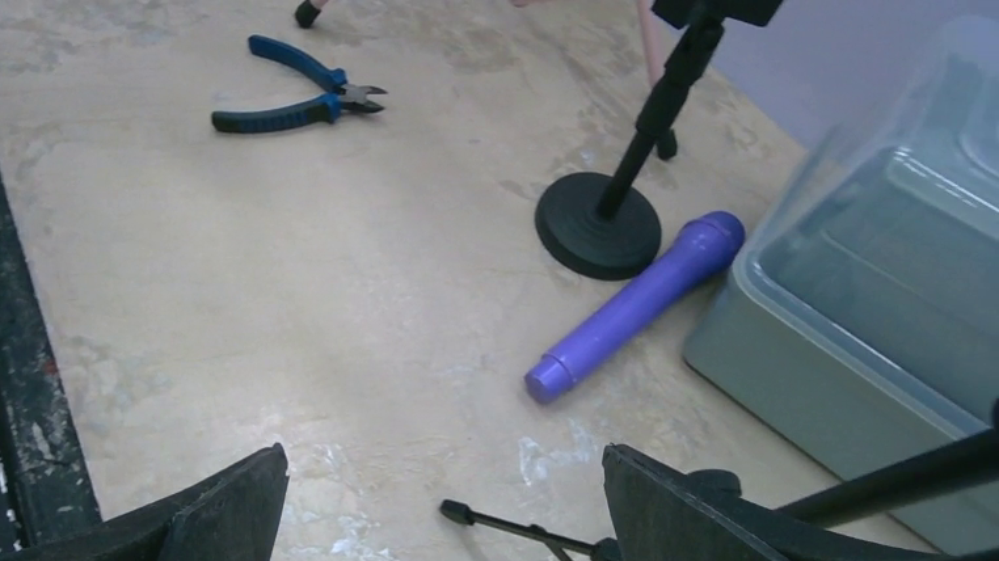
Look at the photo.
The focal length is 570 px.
**Question:** Which side of the translucent greenish lidded box @ (871, 302) are the jaws on in the picture, left or right?
**Answer:** Left

**Question:** Gripper fingertips to the purple mic @ (636, 308), straight line: more than 10 cm? Answer yes or no.
**Answer:** Yes

